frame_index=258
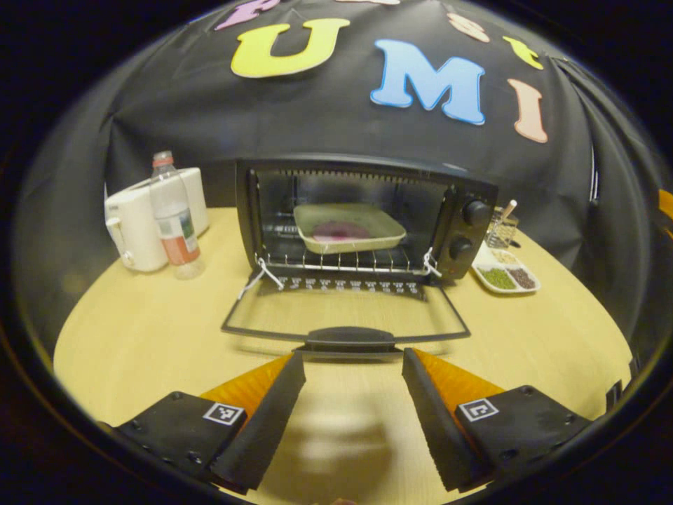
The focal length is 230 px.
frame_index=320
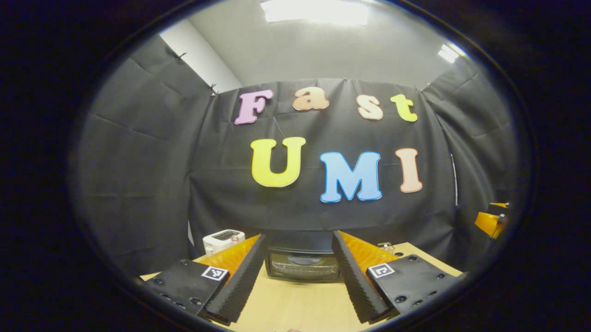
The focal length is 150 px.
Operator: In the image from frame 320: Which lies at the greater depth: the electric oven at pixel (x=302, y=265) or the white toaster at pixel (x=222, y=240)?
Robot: The white toaster
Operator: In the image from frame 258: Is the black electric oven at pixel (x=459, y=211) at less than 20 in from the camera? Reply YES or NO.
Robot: YES
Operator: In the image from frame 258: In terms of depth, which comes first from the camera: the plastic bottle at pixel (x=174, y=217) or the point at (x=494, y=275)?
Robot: The plastic bottle at pixel (x=174, y=217)
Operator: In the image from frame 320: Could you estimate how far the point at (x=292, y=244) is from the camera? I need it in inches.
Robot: ~30.1 in
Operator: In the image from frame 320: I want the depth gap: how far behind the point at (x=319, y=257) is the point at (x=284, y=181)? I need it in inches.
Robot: ~16.7 in
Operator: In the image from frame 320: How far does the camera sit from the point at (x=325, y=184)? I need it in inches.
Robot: ~32.5 in
